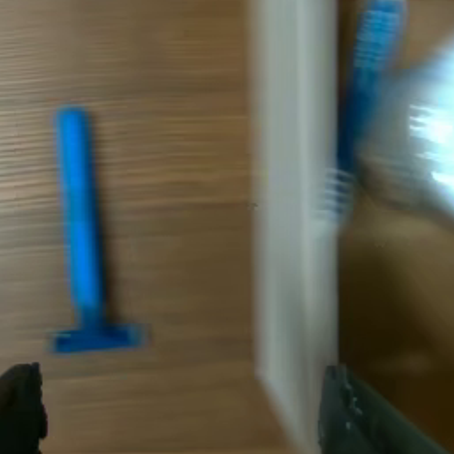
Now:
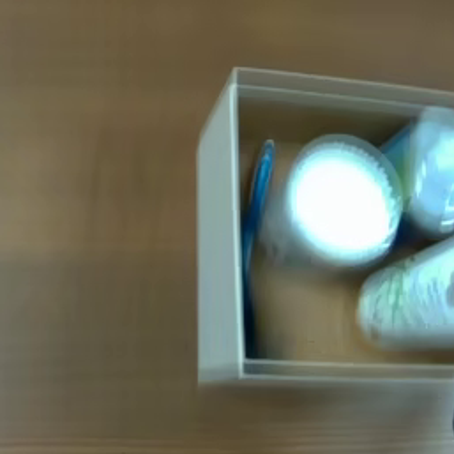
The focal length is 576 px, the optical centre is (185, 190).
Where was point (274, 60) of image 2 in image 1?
out of view
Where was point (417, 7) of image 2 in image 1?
out of view
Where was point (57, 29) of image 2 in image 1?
out of view
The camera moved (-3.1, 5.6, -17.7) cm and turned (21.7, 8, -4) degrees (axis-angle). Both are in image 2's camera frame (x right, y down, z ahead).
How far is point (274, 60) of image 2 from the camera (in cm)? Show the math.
Same point in image 1: out of view, so can't triangulate
Depth by eye ≈ 51.0 cm
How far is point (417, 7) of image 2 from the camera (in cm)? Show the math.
Same point in image 1: out of view, so can't triangulate
Depth by eye ≈ 56.3 cm
